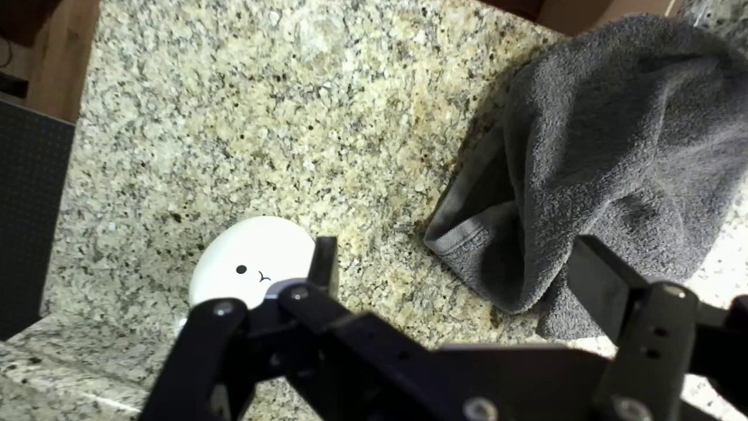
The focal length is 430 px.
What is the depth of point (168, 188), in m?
0.475
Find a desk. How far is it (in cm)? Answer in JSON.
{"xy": [292, 128], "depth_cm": 45.7}
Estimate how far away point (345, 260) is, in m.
0.487
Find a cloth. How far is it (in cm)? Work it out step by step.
Pixel: (620, 152)
Endpoints: (521, 312), (695, 26)
Size in the image = sqrt((695 - 521)^2 + (312 - 26)^2) = 335 px
Real size ≈ 30.9 cm
Distance from the camera = focal length * real size / size in the image = 430 * 30.9 / 335 = 39.7 cm
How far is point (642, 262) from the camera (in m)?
0.413
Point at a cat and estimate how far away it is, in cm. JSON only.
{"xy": [257, 249], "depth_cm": 38.1}
